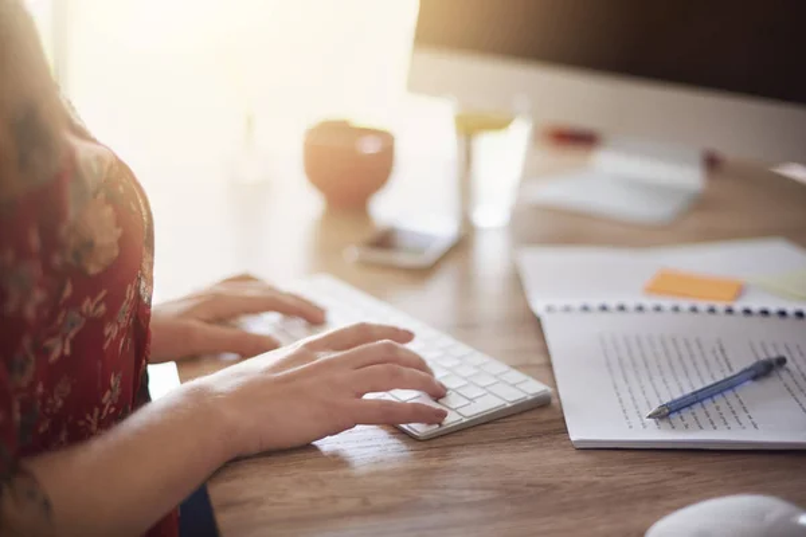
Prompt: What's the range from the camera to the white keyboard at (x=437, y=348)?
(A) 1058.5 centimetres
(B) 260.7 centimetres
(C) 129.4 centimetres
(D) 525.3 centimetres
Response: C

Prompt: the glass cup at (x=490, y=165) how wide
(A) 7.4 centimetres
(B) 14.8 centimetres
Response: A

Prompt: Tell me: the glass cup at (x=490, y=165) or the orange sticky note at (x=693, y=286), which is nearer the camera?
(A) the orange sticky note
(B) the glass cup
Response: A

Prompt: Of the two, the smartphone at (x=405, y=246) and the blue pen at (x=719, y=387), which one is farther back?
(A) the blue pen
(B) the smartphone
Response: B

